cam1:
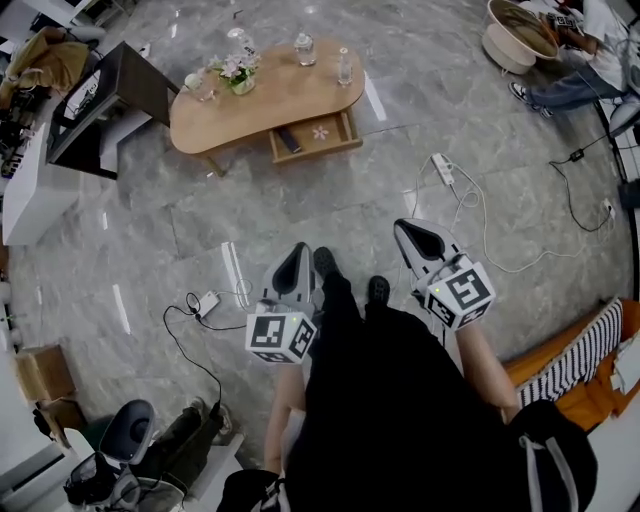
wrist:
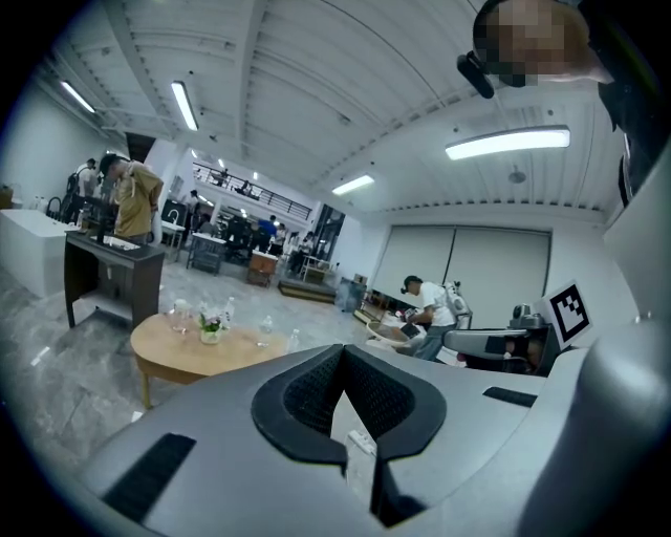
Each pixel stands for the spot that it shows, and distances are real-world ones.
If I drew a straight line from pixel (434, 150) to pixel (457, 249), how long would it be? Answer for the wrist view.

The segment joining pixel (434, 150) and pixel (457, 249) has a length of 6.0 ft.

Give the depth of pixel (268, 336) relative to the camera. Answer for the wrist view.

From the lens, pixel (268, 336) is about 3.0 ft away.

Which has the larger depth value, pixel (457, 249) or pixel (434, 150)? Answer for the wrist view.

Of pixel (457, 249) and pixel (434, 150), the camera is farther from pixel (457, 249).

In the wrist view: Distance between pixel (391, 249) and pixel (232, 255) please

Pixel (391, 249) and pixel (232, 255) are 14.3 ft apart.

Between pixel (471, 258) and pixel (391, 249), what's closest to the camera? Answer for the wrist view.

Looking at pixel (471, 258) and pixel (391, 249), what sits nearer the lens is pixel (471, 258).

